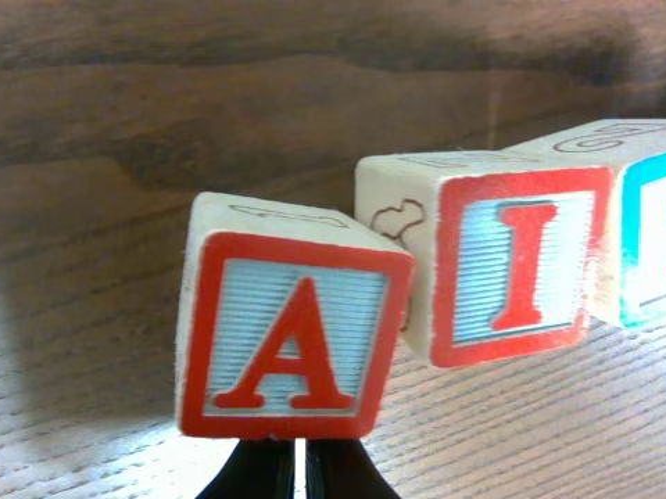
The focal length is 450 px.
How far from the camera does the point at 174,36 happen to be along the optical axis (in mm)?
73

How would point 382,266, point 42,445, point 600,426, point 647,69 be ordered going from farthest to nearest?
point 600,426 → point 647,69 → point 42,445 → point 382,266

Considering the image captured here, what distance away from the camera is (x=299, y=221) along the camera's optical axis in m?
0.071

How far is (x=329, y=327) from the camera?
0.206ft

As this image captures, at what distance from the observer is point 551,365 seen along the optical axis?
4.82 inches

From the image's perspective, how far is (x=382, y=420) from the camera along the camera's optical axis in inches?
4.32

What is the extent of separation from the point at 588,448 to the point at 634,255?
0.086m

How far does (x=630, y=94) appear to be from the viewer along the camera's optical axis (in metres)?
0.107

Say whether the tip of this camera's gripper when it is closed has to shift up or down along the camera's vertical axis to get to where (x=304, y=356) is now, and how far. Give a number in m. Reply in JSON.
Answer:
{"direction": "up", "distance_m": 0.019}

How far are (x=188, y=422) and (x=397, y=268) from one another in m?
0.036

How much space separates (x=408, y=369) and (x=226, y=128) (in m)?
0.068

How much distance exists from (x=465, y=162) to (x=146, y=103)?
0.054 metres

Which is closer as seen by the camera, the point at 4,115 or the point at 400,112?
the point at 4,115

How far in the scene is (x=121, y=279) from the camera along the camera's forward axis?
8.1 centimetres

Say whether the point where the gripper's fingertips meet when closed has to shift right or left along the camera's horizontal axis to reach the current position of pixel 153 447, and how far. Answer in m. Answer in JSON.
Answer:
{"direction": "left", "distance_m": 0.029}

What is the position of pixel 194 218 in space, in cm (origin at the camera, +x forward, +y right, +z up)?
(7.4, -2.3, 0.5)

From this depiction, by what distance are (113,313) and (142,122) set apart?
0.118 feet

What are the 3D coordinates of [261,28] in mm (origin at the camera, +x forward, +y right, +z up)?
(78, -13, 39)

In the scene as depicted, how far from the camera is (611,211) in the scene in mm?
73

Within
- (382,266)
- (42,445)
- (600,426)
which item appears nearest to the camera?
(382,266)

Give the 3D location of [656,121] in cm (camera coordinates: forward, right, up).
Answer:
(9.2, 6.3, 2.5)

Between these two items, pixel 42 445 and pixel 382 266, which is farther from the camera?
pixel 42 445

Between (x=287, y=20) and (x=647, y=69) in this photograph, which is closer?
(x=287, y=20)

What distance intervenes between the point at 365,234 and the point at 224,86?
3.7cm

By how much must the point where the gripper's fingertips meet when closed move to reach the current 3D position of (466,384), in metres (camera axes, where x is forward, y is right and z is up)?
(0.020, 0.042, 0.000)

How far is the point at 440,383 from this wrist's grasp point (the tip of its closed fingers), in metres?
0.039

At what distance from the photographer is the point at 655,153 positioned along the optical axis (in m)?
0.075
